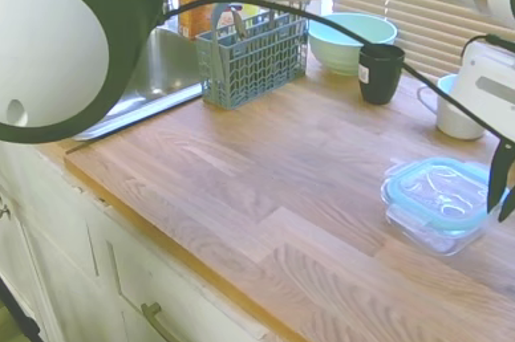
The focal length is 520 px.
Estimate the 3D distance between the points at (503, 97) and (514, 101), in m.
0.01
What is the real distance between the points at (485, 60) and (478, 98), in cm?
4.3
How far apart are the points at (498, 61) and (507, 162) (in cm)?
11.1
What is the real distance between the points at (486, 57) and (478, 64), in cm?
1.1
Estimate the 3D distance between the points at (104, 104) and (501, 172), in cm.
47.2
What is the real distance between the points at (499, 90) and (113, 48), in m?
0.45
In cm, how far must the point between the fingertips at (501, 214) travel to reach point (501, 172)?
5.4
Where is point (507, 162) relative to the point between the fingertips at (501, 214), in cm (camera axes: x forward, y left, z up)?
-2.9, 0.5, 6.2
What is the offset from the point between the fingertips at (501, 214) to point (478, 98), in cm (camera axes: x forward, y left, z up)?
-2.4, 3.5, 13.2
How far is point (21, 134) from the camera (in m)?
0.25
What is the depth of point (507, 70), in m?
0.55
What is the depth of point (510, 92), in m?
0.55
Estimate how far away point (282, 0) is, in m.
0.35
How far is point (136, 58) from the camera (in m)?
0.26
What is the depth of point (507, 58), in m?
0.55
